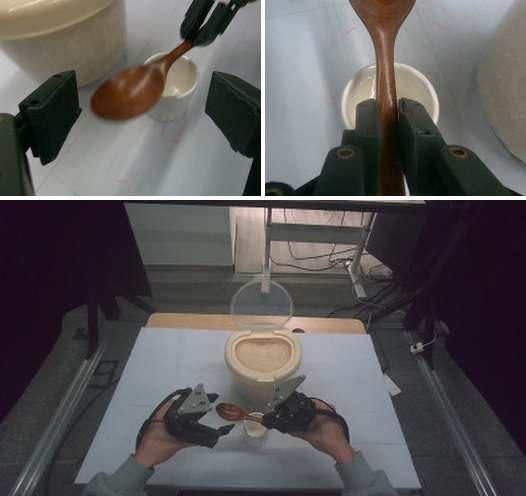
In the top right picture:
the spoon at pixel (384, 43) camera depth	3.9 inches
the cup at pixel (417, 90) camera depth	6.3 inches
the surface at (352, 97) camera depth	5.9 inches
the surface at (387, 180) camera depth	3.3 inches
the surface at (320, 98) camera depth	8.4 inches
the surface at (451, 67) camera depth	9.5 inches
